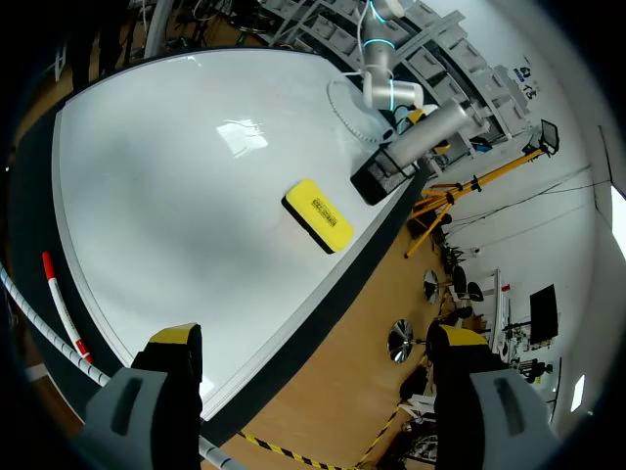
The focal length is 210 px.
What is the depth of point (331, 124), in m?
0.418
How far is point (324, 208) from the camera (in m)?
0.290
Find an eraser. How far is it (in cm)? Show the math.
Position in the image: (319, 215)
Edge pixels: (292, 186), (346, 247)
Span in the image = √((346 − 292)² + (247 − 186)²) = 81 px
Physical span ≈ 11.3 cm
Distance from the camera = focal length × physical span / span in the image = 210 × 11.3 / 81 = 29.3 cm
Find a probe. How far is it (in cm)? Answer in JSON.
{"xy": [425, 132], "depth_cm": 25.4}
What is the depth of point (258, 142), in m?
0.293
